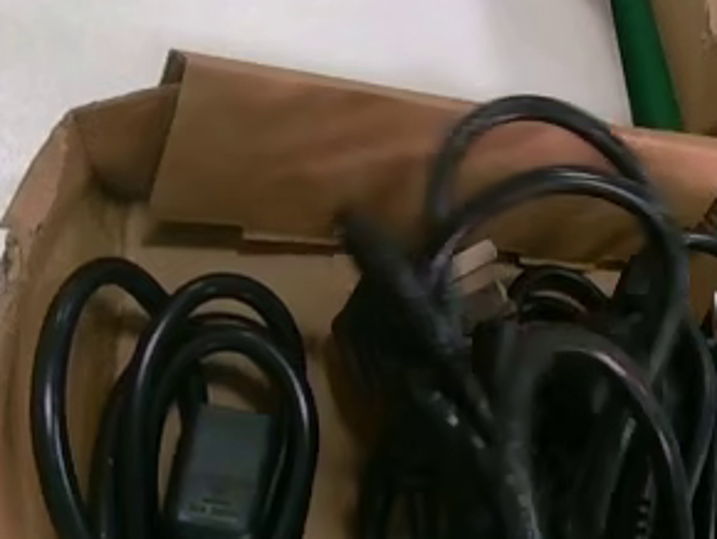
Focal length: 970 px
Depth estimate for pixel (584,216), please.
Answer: 28.7 centimeters
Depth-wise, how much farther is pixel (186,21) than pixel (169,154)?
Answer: 5.9 centimeters
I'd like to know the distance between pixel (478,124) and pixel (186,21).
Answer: 10.7 centimeters
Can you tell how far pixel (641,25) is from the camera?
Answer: 35.0 centimeters
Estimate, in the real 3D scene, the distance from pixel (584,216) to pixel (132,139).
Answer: 13.2 centimeters
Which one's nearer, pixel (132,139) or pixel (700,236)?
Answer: pixel (132,139)
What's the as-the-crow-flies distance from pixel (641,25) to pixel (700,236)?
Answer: 10.7 centimeters
